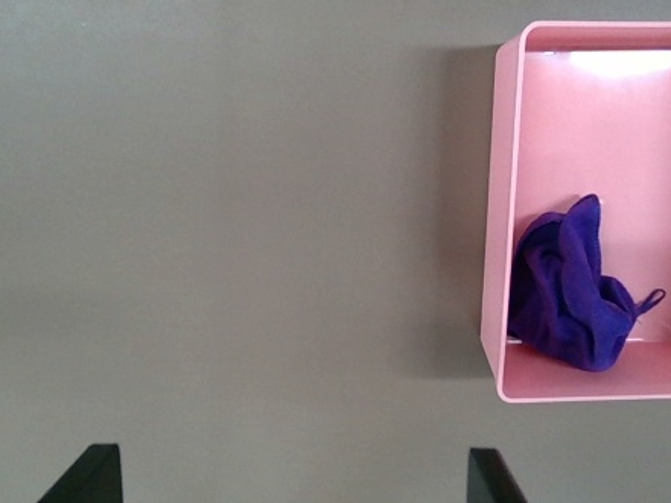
depth to the spot at pixel (560,274)	0.536 m.
farther from lens, the spot at pixel (181,409) or the spot at pixel (414,90)	The spot at pixel (181,409).
the spot at pixel (23,473) distance to camera	0.649 m.
estimated depth of the spot at pixel (251,496)	0.660 m.
line length the spot at pixel (400,85) to the spot at pixel (560,274)	0.228 m.
the spot at pixel (400,85) camera range	0.545 m.
camera-to-spot at pixel (111,362) distance	0.615 m.
